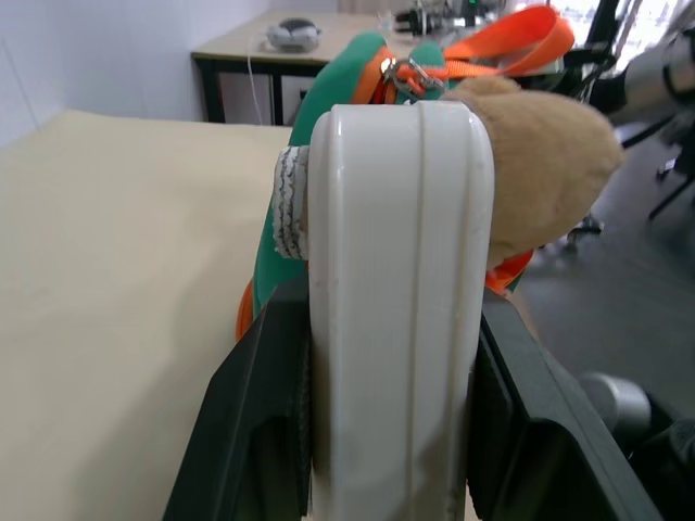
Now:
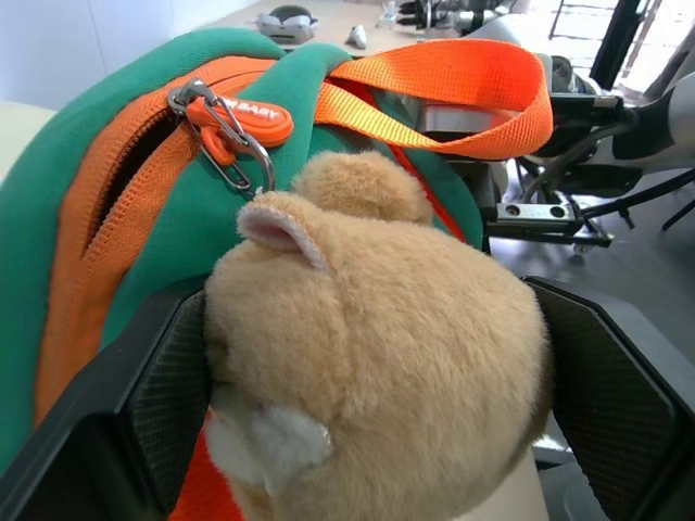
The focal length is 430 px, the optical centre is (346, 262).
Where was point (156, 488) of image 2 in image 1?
on the gripper
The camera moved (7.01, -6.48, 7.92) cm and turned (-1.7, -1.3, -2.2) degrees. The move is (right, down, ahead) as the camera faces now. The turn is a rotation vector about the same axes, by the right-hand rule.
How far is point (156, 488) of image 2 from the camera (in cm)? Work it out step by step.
Match in image 1: it moves with the camera, so can't triangulate
Depth ≈ 6.3 cm
